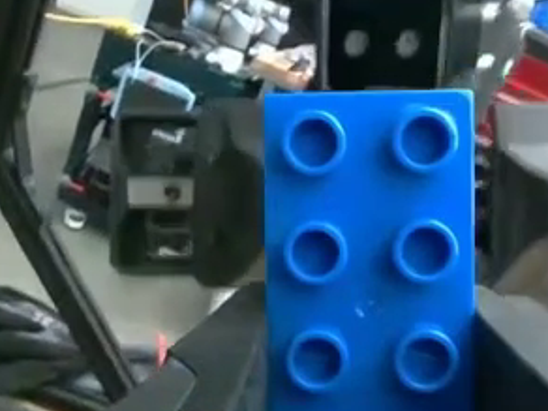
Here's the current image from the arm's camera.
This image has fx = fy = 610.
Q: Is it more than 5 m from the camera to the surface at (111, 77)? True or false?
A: False
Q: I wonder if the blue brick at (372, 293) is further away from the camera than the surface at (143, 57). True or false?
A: False
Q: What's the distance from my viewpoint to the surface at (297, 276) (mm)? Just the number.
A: 83
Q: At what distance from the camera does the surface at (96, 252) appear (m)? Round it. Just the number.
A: 2.46
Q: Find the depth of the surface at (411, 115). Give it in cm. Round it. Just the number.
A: 8
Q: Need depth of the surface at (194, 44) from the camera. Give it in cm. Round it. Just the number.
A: 242
